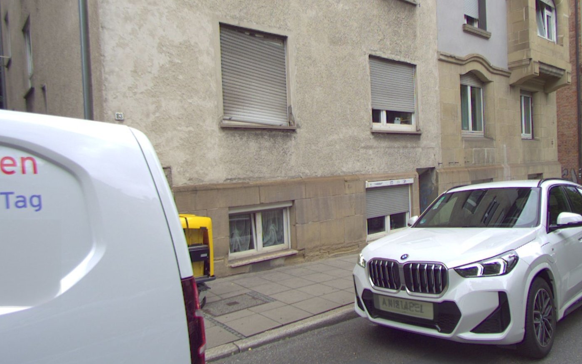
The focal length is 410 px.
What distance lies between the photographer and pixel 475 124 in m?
13.6

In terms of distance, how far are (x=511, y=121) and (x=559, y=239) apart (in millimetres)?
11111

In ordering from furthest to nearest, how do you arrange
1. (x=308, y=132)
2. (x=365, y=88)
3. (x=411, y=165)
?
(x=411, y=165) > (x=365, y=88) > (x=308, y=132)

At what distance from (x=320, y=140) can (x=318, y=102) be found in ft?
2.44

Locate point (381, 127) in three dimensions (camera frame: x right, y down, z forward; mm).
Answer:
(2119, -1202, 9481)

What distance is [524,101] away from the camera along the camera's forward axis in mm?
15187

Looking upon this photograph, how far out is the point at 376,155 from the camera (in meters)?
9.40

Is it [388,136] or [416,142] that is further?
[416,142]

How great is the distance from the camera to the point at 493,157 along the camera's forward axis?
1300cm

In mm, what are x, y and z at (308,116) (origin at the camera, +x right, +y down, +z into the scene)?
(381, -1241, 8119)

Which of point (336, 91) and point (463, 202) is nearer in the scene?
point (463, 202)

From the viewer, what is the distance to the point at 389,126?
9890mm

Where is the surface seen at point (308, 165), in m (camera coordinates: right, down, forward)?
(0.38, -0.32, 8.13)

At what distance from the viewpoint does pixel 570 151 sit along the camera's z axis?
68.2 ft

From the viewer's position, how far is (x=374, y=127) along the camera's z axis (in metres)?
9.39

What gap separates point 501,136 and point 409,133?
5023 mm

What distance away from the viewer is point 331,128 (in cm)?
849

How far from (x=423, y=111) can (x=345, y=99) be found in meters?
2.95

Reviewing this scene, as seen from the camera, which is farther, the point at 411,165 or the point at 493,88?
the point at 493,88

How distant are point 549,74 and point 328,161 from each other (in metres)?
11.6

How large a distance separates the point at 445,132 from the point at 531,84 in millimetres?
6143

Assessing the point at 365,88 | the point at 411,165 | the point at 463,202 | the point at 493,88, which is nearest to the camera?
the point at 463,202

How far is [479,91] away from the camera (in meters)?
13.4
